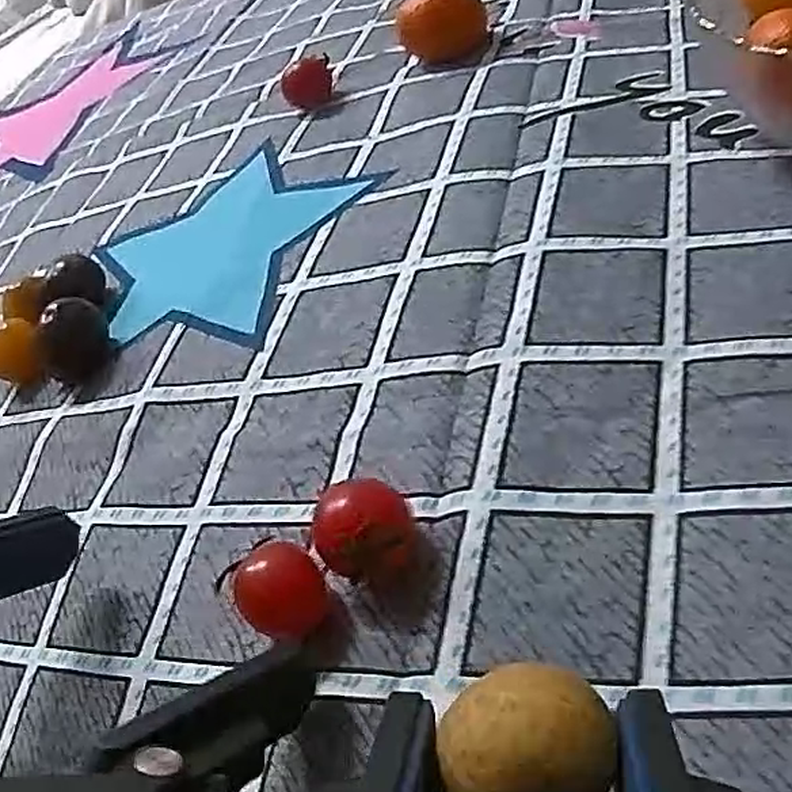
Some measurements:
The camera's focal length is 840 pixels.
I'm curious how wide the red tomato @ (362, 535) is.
2.2 centimeters
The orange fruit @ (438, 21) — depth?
30.0 centimeters
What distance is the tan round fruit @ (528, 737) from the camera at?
10.6 centimeters
